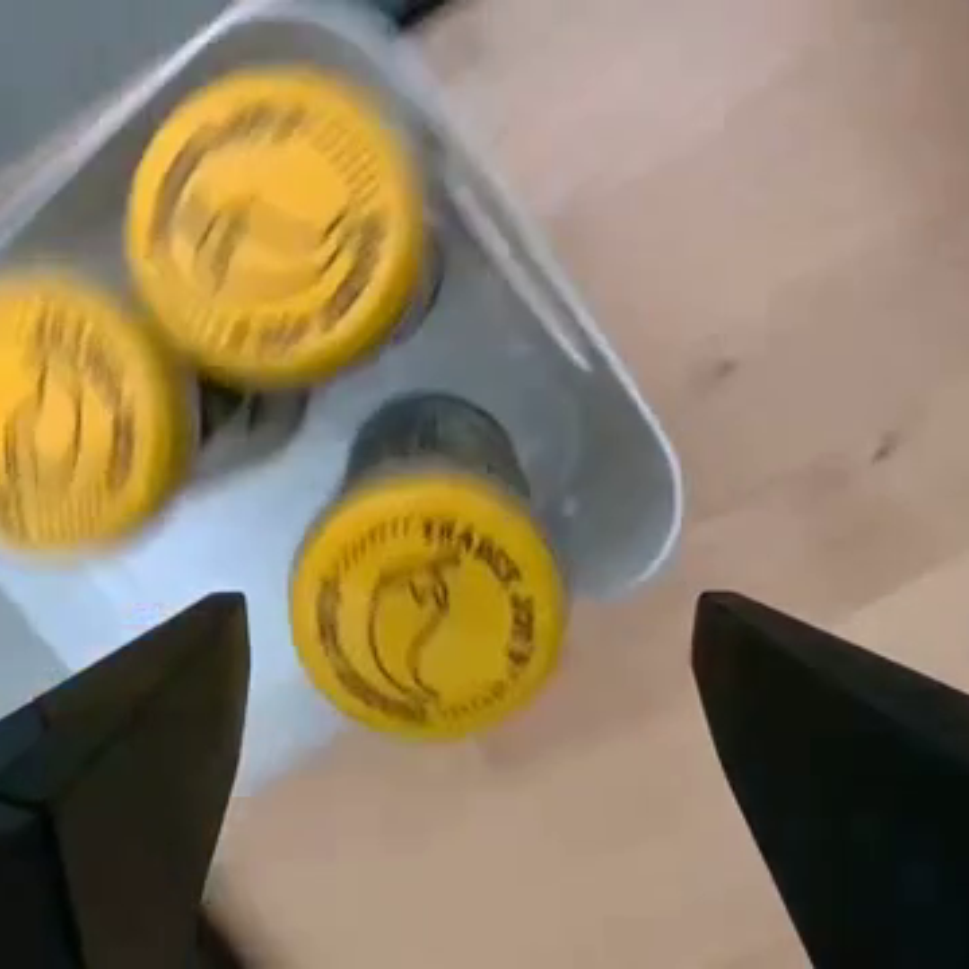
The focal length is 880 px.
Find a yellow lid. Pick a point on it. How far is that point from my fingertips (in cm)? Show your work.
Where the fingertips would meet: pixel (467, 645), depth ≈ 11.0 cm
Yellow lid: pixel (275, 200), depth ≈ 13.7 cm
Forward = object depth − fingertip depth = 13.7 − 11.0 = 2.7 cm
Right of the fingertips ≈ -2.8 cm
Down from the fingertips ≈ -6.5 cm
Distance = √(forward² + right² + down²) = √(2.7² + (-2.8)² + (-6.5)²) = 7.6 cm
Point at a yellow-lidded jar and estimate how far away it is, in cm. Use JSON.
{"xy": [52, 386], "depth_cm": 14.4}
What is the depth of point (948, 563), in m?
0.25
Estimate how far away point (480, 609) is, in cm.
14.8
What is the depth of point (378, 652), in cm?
15.0
